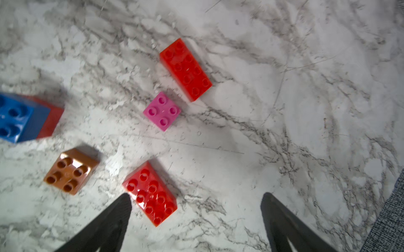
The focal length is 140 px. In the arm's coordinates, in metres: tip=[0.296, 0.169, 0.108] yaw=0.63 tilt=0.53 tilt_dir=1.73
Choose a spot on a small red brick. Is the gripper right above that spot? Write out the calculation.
Small red brick: pixel (52, 122)
Going straight down, the gripper lands at: (179, 163)
Offset right in the picture ~ -0.135 m
Offset up in the picture ~ 0.049 m
Picture right, in the arm's axes = (cos(yaw), sin(yaw)) = (cos(0.63), sin(0.63)) = (0.808, 0.589)
Picture up, in the arm's axes = (-sin(yaw), cos(yaw)) = (-0.589, 0.808)
Move = offset right * picture right + offset up * picture up = -0.135 * (0.808, 0.589) + 0.049 * (-0.589, 0.808) = (-0.138, -0.040) m
New position = tip + move = (0.296, 0.169) + (-0.138, -0.040) = (0.158, 0.129) m
Distance to move = sqrt((-0.138)**2 + (-0.040)**2) = 0.144 m
Lined up (within 0.02 m)? 0.144 >= 0.02, so no
